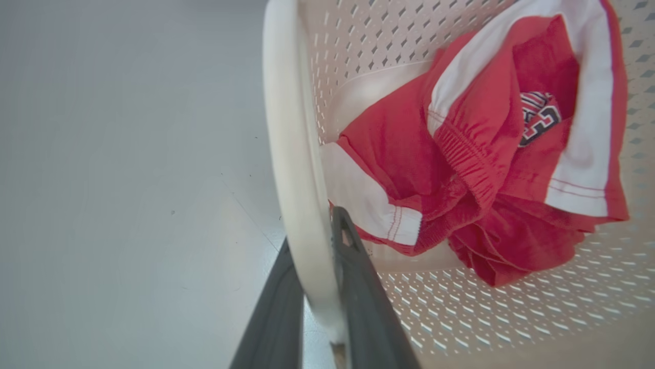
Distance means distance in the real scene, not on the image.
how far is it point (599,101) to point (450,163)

10.0 cm

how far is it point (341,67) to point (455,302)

19.0 cm

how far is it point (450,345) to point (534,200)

10.4 cm

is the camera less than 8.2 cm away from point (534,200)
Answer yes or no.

No

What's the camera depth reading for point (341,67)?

18.4 cm

